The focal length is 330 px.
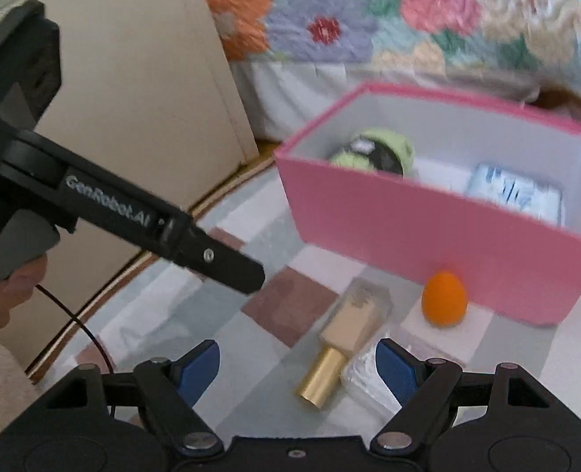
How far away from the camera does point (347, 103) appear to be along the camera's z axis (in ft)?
1.193

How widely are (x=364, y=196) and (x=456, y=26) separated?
29.6 centimetres

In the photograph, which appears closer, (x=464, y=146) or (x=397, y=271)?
(x=397, y=271)

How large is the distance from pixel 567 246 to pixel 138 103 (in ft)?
1.472

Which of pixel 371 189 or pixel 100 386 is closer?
pixel 100 386

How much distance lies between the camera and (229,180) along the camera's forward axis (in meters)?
0.500

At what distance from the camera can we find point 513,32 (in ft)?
0.829

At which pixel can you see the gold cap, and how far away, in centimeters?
[320, 378], 21.7 centimeters

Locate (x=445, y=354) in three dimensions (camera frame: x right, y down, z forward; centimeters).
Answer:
(12.3, 9.2, 22.7)

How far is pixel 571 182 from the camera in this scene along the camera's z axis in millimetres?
272

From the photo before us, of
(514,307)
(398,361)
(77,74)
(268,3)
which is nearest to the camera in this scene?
(398,361)

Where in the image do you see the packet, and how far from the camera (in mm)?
[365, 378], 209 mm

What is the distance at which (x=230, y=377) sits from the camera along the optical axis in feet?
0.852

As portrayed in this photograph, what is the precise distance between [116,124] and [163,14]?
15.5 centimetres

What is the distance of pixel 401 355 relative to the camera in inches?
3.99

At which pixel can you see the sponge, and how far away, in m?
(444, 299), 0.225 m

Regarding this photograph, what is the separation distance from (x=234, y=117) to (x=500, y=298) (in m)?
0.421

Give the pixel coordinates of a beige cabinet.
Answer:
(146,75)

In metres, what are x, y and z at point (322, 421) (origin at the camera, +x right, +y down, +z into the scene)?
(0.023, 0.137, 0.215)

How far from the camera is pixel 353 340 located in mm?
227

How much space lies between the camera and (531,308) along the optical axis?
203 millimetres
